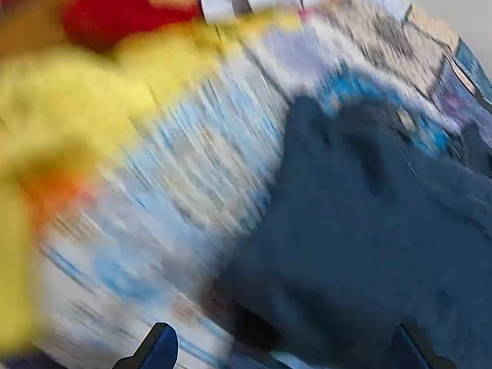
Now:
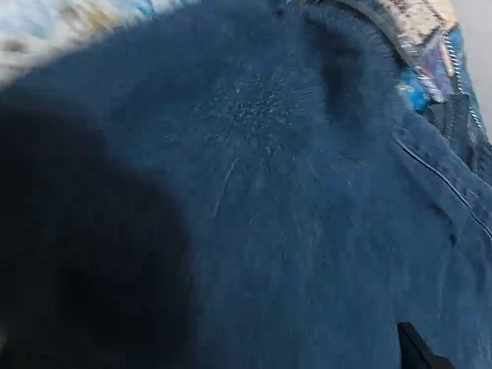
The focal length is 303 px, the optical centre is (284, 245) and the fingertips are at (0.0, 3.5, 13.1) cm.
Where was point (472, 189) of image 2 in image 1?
out of view
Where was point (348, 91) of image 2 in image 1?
[384, 173]
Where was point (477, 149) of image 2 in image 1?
out of view
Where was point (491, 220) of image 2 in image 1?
out of view
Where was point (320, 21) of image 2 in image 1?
[354, 133]
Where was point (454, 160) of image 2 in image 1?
[474, 179]
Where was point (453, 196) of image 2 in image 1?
[481, 206]
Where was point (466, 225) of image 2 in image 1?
out of view
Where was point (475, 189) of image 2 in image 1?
out of view
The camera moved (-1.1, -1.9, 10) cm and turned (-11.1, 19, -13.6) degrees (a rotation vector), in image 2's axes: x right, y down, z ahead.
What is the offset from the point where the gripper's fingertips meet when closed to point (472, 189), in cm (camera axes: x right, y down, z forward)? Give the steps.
Same point in image 1: out of view, so can't triangulate
Depth ≈ 21.1 cm
Right of the camera ≈ 15.4 cm
Down from the camera ≈ -4.6 cm
Offset = (right, down, depth) - fingertips = (15.4, -4.6, 21.1) - (0.0, 3.5, 13.1) = (15.4, -8.1, 8.0) cm
If I closed now, would that point be between the fingertips? no
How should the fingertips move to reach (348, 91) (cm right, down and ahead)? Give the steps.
Same point in image 1: (384, 173)
Lens distortion: too large to triangulate
Depth ≈ 12.4 cm
Right of the camera ≈ 3.0 cm
Down from the camera ≈ -7.1 cm
Offset = (right, down, depth) - fingertips = (3.0, -7.1, 12.4) - (0.0, 3.5, 13.1) = (3.0, -10.6, -0.7) cm
If I closed now, would that point be between the fingertips? no
